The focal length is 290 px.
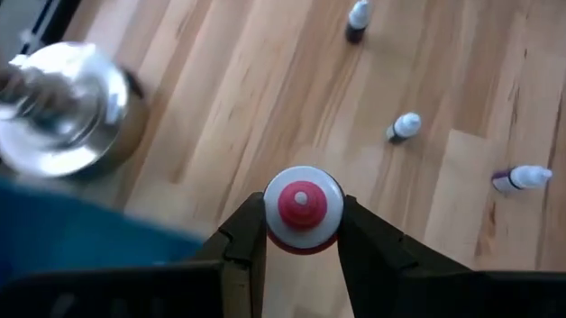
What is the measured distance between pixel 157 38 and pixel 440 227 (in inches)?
13.08

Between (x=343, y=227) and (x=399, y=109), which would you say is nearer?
(x=343, y=227)

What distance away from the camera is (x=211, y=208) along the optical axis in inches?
10.65

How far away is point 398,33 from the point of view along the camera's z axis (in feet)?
0.95

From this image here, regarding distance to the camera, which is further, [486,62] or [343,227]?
[486,62]

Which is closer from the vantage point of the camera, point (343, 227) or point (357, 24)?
point (343, 227)

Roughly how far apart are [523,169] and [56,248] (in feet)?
1.34

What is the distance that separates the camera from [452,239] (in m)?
0.25

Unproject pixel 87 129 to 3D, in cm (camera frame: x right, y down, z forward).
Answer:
(-17.1, -2.6, 25.4)

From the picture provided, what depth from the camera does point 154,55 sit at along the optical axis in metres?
0.30

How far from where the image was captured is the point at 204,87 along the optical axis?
0.29m

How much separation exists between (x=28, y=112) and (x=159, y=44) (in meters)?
0.14

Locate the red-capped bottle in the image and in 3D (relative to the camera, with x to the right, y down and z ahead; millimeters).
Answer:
(301, 210), at (6, 16, 91)

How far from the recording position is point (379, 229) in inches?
2.99

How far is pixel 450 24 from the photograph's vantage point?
0.29 metres

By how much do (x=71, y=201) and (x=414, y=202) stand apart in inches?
12.65

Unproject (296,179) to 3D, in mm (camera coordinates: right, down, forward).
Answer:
(4, 7, 98)

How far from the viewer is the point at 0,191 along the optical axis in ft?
0.92
